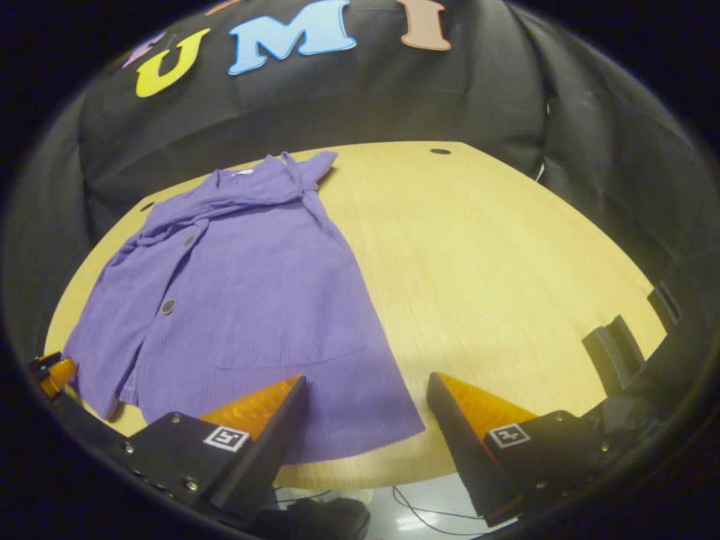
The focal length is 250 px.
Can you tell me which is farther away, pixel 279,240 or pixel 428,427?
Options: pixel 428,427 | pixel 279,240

pixel 279,240

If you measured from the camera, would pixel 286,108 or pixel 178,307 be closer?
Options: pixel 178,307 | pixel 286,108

pixel 178,307

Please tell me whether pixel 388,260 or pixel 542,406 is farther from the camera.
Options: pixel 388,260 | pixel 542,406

pixel 388,260

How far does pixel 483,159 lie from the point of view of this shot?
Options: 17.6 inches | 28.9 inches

17.6 inches

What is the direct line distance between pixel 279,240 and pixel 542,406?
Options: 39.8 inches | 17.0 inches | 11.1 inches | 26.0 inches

11.1 inches

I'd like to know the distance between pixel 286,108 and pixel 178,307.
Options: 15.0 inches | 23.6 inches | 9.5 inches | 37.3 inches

23.6 inches

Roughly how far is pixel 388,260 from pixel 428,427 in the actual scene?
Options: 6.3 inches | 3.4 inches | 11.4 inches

6.3 inches

